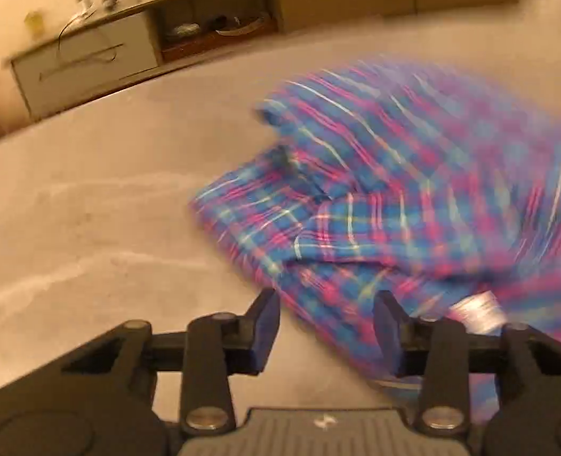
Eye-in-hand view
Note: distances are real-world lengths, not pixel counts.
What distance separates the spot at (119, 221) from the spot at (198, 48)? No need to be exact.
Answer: 1.37 m
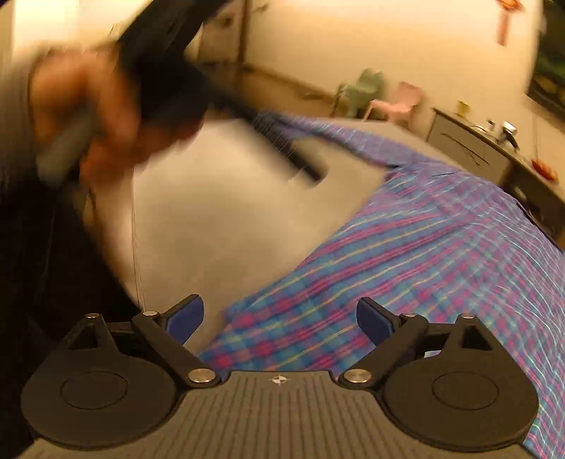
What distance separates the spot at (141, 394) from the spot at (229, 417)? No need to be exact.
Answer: 0.02 m
